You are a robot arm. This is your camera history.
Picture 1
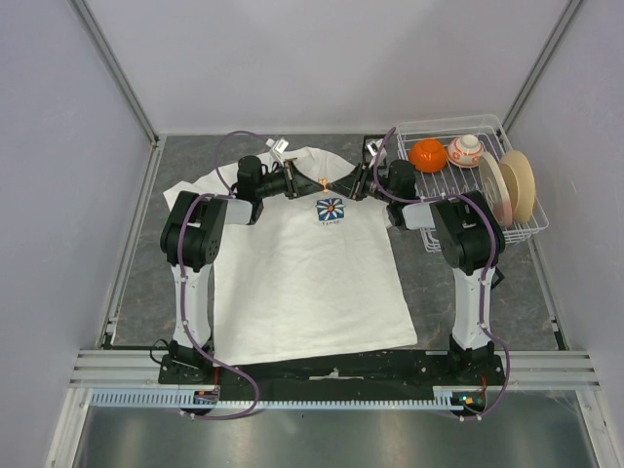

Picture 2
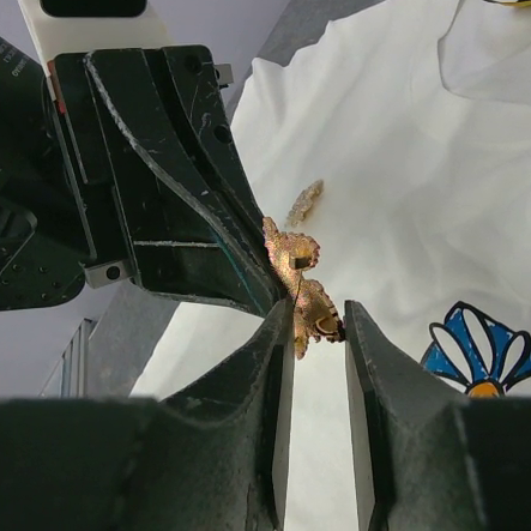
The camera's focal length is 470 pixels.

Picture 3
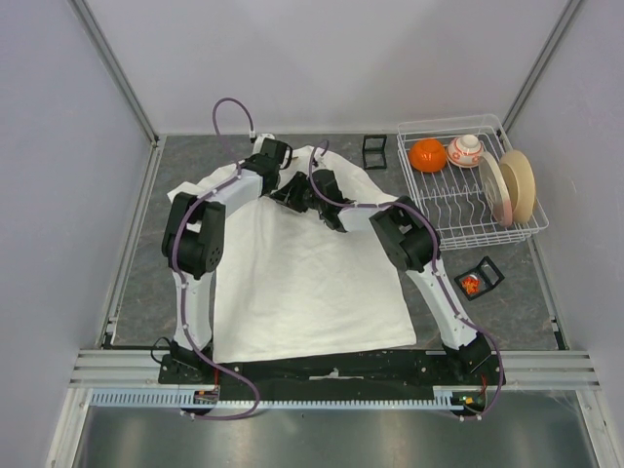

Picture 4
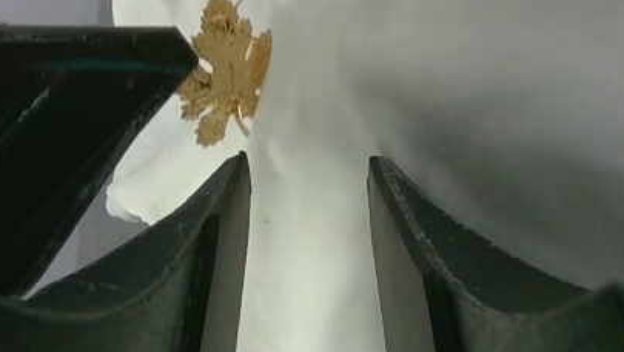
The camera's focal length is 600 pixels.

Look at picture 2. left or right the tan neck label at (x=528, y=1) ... right
